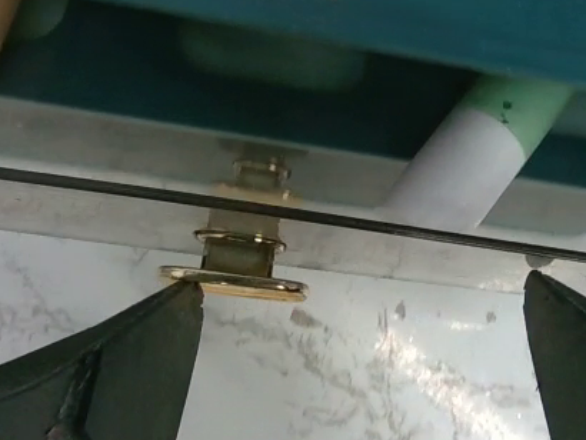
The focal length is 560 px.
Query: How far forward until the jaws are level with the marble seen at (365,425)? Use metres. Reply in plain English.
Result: 0.014 meters ahead.
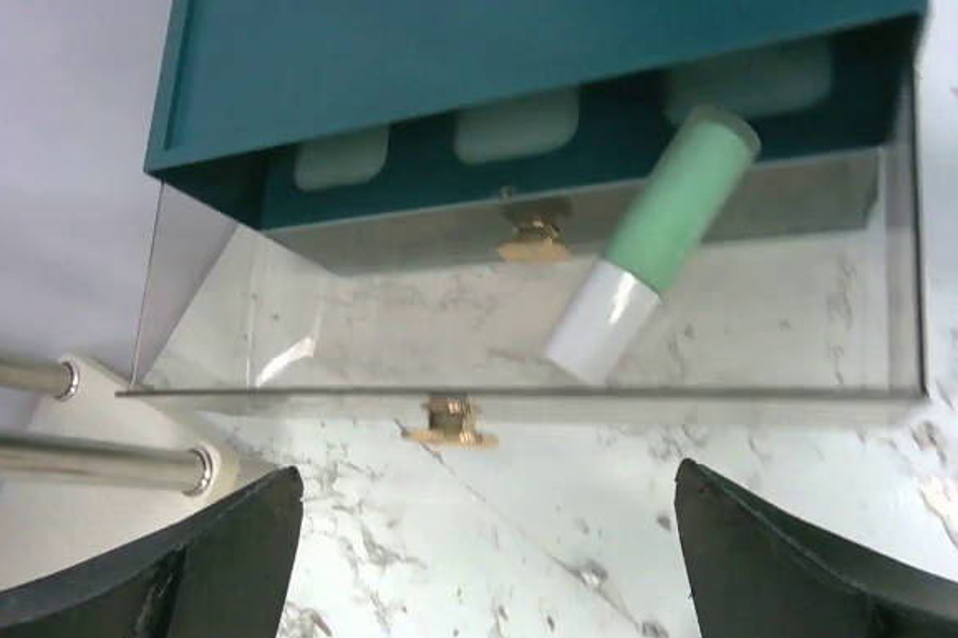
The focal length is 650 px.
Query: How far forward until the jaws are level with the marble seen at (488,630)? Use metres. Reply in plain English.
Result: 0.055 meters ahead.
